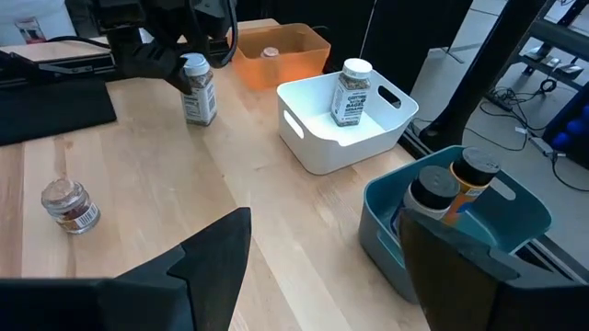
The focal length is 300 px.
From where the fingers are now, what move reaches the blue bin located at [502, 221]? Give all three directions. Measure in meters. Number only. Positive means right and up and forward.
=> +0.261, -0.150, +0.248
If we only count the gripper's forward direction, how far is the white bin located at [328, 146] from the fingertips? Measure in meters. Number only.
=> 0.287
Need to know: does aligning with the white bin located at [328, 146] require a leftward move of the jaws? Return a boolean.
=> False
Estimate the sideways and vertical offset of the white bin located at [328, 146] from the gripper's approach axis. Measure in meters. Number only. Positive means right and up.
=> +0.030, -0.059
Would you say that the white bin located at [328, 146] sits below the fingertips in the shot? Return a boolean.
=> False
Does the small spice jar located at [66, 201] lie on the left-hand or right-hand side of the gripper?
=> left
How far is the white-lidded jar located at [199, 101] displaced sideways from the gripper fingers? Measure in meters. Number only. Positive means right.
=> -0.160
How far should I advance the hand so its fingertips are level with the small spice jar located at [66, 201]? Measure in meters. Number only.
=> 0.180
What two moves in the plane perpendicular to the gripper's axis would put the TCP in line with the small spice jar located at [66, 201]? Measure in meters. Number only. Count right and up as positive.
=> -0.252, -0.087
